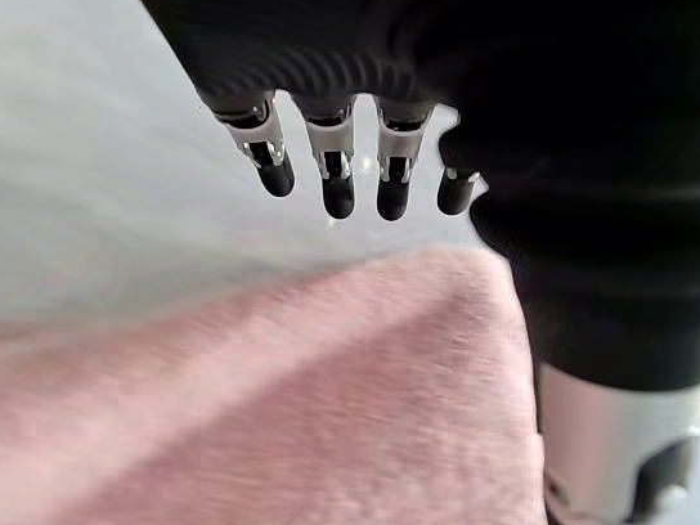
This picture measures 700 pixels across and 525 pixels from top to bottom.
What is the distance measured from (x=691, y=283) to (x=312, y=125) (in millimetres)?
120

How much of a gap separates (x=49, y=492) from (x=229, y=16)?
18.7 cm

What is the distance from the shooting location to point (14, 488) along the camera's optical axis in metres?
0.158

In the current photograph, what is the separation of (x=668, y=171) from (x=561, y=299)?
2.0 cm

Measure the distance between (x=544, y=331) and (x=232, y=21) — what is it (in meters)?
0.069

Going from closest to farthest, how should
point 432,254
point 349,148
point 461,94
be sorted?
point 461,94
point 349,148
point 432,254

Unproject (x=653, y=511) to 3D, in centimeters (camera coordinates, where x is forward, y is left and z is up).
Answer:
(6.1, -4.9, -4.0)

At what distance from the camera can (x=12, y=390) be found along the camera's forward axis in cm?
16.7

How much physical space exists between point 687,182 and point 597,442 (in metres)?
0.040

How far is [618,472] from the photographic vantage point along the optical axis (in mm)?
59

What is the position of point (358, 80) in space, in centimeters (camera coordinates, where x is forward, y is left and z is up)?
(7.7, -0.2, 3.4)

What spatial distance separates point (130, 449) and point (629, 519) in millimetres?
180

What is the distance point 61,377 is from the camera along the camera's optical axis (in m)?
0.173

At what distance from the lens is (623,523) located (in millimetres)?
63

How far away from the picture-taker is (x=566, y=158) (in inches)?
1.87

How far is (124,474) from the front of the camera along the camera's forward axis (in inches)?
6.67

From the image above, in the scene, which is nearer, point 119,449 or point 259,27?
point 259,27

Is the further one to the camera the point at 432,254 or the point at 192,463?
the point at 432,254

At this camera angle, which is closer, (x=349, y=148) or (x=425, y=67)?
(x=425, y=67)

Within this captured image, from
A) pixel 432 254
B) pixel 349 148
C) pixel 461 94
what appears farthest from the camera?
pixel 432 254

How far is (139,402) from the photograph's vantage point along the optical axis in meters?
0.178

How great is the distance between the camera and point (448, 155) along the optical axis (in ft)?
0.209

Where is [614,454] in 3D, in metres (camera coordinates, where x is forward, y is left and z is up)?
(0.058, -0.040, -0.029)
